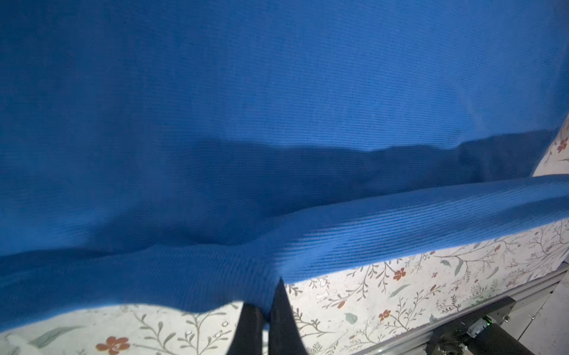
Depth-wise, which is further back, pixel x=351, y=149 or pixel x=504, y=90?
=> Pixel x=504, y=90 is the farther one.
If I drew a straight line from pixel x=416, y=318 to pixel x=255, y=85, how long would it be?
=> Somewhere around 0.35 metres.
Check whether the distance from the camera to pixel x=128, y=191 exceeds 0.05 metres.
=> yes
